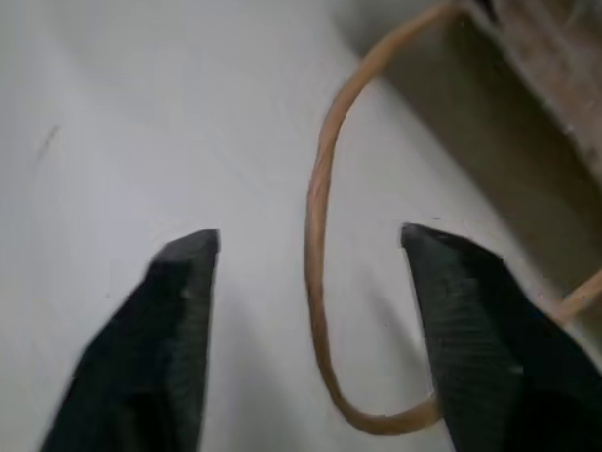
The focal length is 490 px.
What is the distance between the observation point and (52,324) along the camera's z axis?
0.445ft

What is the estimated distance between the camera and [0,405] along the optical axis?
0.125 metres

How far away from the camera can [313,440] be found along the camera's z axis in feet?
0.429

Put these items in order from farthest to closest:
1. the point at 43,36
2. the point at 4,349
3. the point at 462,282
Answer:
the point at 43,36, the point at 4,349, the point at 462,282

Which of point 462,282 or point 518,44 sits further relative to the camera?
point 518,44

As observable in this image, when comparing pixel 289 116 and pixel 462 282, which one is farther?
pixel 289 116

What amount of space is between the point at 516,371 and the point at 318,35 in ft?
0.571

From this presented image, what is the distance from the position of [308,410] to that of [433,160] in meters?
0.103

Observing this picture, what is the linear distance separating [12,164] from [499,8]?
0.165 meters

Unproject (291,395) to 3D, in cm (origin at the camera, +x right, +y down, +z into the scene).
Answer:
(-0.3, 4.6, 13.5)

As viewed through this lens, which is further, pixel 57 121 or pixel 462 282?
pixel 57 121

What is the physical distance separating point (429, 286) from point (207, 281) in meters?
0.042

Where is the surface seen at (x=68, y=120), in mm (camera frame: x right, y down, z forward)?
(-84, -38, 166)

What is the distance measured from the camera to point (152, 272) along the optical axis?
0.257 ft

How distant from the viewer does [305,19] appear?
0.208 meters

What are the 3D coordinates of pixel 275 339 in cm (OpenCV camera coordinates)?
(-0.8, 3.2, 13.8)

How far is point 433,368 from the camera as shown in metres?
0.093

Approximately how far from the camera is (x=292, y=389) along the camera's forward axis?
0.135m

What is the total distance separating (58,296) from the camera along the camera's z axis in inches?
5.48

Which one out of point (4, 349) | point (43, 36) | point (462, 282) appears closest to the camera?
point (462, 282)

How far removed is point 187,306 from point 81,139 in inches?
4.59

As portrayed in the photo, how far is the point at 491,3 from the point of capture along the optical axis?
148 millimetres

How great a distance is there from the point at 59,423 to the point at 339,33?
189 mm
